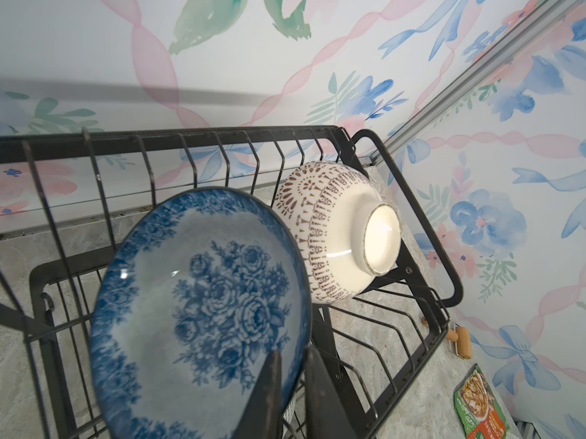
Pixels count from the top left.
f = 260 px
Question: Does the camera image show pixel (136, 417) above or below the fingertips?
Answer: Below

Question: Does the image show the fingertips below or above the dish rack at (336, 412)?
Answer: Above

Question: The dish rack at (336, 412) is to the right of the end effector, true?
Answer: Yes

